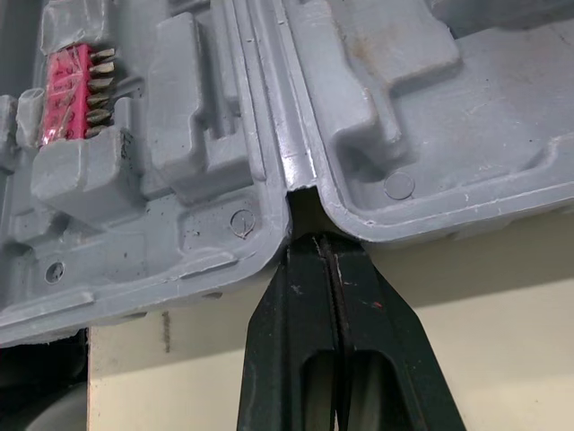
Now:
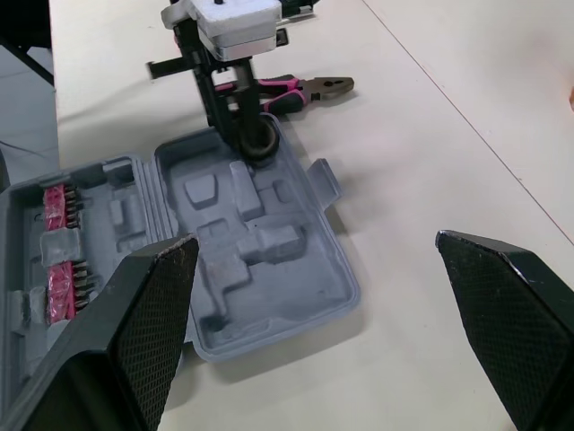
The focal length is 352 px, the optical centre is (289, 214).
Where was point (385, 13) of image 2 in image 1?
out of view
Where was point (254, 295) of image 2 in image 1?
[470, 101]
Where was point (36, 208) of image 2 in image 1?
out of view
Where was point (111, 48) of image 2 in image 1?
out of view
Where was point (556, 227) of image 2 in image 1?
out of view
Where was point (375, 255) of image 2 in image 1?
out of view
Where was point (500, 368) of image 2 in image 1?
on the gripper
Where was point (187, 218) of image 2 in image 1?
out of view
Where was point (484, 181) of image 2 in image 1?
out of view
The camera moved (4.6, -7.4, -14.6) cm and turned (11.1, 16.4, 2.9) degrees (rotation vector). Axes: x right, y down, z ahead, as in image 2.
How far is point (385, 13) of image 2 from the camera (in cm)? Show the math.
In image 1: out of view, so can't triangulate
Depth by eye: about 45.1 cm
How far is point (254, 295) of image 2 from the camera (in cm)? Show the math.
In image 1: (470, 101)
Lens distortion: small
Without the rotation = (470, 101) rotated by (-11.1, -16.4, -2.9) degrees = (348, 174)
Shift in y = 174 - 295 = -121 px
Pixels from centre = 174 - 214 = -40 px
Depth = (focal length * move down - pixels from centre * move ahead) / shift = (352 * (-7.4) - (-40) * (-14.6)) / (-121) = (-2604.8 - 584) / (-121) = -3188.8 / (-121) = 26.4 cm
